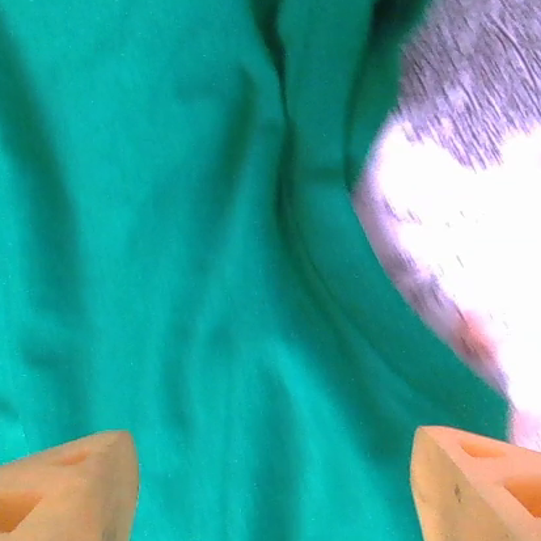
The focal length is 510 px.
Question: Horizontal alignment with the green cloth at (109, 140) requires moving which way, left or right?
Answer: left

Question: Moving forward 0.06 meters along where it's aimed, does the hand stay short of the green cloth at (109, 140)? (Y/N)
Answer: Y.

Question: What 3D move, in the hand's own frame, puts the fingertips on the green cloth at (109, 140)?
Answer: 0.058 meters to the left, 0.032 meters up and 0.115 meters forward.

